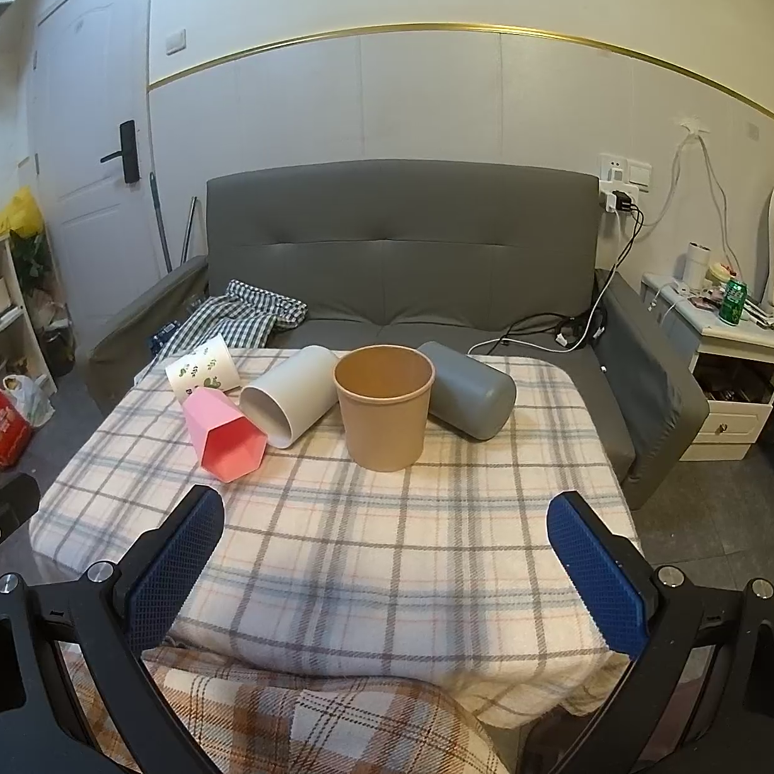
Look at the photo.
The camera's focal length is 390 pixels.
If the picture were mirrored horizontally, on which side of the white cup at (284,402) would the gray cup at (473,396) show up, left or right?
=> left
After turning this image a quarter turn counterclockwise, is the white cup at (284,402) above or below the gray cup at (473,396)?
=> below
